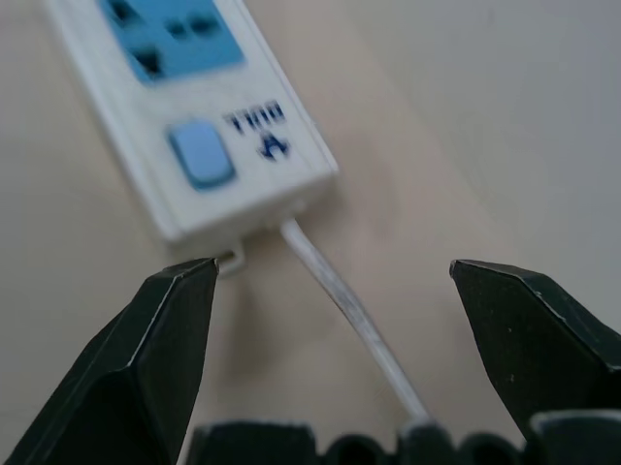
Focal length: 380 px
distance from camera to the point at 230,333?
Around 0.131 meters
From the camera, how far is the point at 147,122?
Around 0.119 meters
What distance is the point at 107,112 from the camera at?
Around 0.117 meters
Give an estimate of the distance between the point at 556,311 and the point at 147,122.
Around 0.117 meters
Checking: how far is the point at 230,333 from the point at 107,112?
Around 0.081 meters
